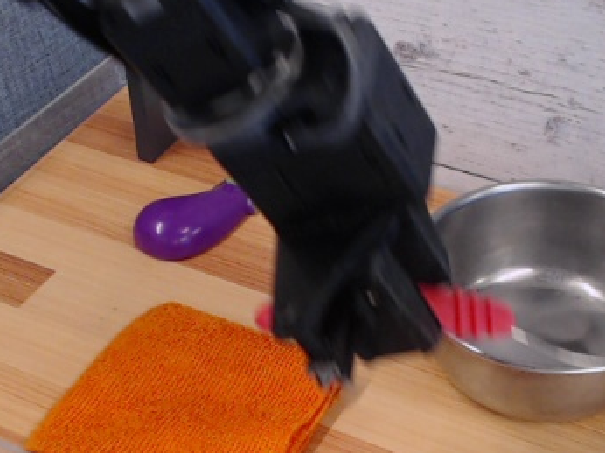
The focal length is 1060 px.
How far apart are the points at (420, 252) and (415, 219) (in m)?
0.017
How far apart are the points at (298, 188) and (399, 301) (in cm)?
4.6
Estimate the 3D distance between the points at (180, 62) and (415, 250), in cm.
11.3
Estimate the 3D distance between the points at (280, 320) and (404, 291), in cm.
4.6
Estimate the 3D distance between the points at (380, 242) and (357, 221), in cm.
5.4
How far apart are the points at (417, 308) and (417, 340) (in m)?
0.010
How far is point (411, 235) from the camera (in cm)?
33.5
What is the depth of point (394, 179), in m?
0.275
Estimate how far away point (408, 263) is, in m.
0.347
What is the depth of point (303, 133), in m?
0.265
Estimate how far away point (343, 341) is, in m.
0.291
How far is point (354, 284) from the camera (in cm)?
29.5
